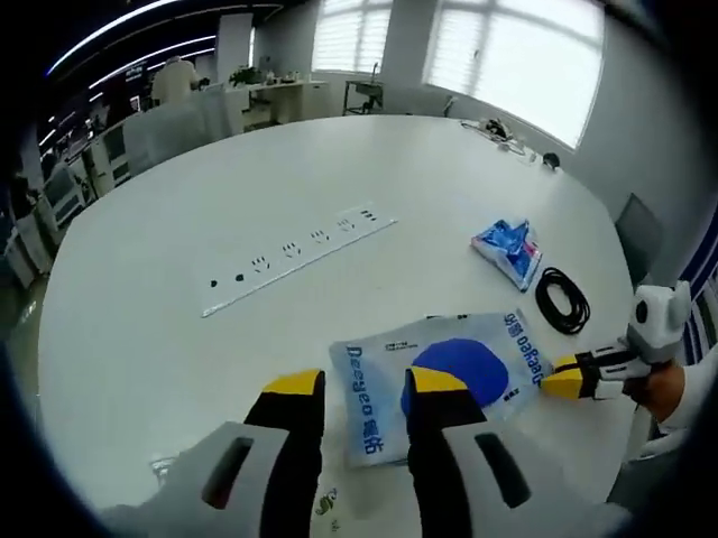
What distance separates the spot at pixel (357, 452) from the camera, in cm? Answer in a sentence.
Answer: The range from the camera to the spot at pixel (357, 452) is 13.3 cm.
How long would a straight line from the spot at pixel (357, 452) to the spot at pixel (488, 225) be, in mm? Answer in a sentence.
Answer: The distance from the spot at pixel (357, 452) to the spot at pixel (488, 225) is 395 mm.
